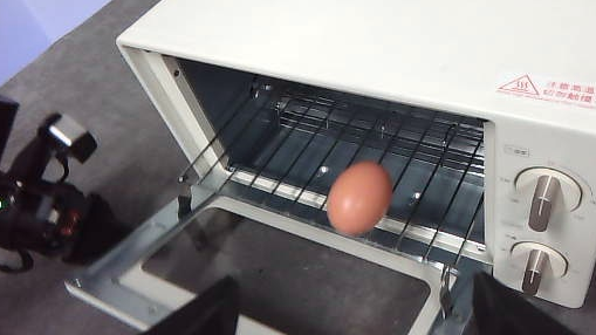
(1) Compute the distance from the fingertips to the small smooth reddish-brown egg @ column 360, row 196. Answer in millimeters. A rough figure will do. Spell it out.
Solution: two hundred fifty-five millimetres
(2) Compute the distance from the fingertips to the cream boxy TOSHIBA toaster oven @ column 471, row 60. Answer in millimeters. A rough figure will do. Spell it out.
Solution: two hundred eighteen millimetres
